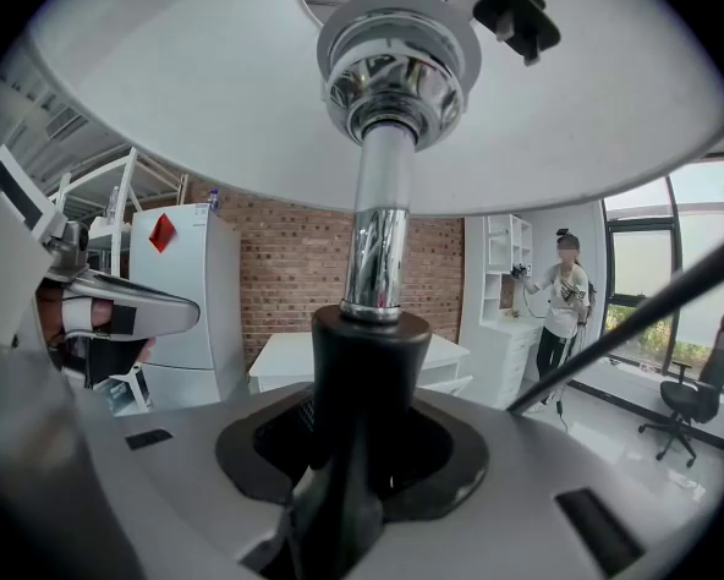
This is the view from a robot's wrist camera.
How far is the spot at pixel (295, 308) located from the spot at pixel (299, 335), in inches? 10.4 in.
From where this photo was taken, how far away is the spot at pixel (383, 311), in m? 0.058 m.
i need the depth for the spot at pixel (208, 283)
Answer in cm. 76.1 cm.
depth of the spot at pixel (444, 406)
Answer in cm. 6.7 cm.
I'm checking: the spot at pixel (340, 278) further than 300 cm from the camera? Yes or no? No.
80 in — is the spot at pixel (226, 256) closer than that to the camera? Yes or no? Yes.
